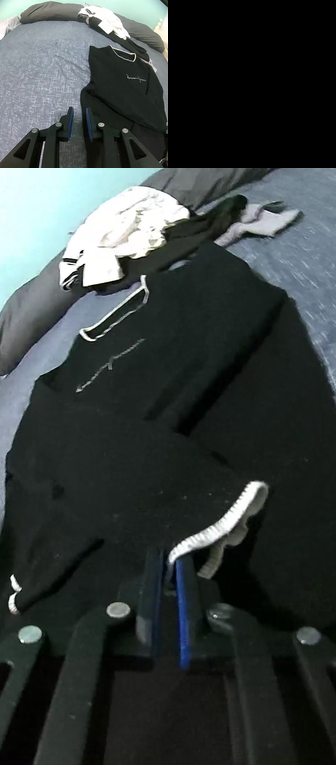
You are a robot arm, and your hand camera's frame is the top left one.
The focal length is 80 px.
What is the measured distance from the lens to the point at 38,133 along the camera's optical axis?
0.057m

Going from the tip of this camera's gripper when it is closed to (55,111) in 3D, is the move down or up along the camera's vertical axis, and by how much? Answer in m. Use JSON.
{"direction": "down", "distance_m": 0.024}

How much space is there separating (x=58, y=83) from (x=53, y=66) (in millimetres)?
67

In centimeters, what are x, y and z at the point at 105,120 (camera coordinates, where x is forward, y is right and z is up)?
(17.9, 5.6, -9.1)

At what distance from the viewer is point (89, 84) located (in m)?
0.216

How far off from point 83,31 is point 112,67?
13.49 inches

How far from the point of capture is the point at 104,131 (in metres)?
0.064

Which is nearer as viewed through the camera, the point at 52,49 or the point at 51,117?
the point at 51,117

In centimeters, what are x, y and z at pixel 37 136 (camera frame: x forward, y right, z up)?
(5.2, -4.2, -4.8)

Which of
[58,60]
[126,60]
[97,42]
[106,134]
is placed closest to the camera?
[106,134]

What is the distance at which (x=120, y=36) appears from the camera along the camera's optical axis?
1.512 feet

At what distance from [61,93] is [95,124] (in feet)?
0.470

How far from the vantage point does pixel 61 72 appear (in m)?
0.236

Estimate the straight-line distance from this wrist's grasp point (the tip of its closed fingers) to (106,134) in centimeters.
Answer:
7.5

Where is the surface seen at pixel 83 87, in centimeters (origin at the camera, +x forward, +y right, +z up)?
(22.1, -0.1, -1.1)

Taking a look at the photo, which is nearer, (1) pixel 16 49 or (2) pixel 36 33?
(1) pixel 16 49

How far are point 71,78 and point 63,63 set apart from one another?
0.219 ft

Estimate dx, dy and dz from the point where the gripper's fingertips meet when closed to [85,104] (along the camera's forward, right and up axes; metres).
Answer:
(0.065, 0.013, -0.008)

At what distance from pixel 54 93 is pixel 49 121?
0.240 ft

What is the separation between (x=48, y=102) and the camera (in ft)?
0.596

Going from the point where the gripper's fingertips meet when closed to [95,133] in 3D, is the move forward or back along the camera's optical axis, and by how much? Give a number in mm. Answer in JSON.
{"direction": "back", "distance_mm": 63}

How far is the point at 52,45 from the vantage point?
309 millimetres

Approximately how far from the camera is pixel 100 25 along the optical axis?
43.1cm

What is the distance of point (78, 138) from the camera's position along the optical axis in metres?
0.155

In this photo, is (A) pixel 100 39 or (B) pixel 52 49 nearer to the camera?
(B) pixel 52 49

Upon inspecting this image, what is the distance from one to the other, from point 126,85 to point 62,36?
38.5cm

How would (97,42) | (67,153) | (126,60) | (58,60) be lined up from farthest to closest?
(97,42)
(126,60)
(58,60)
(67,153)
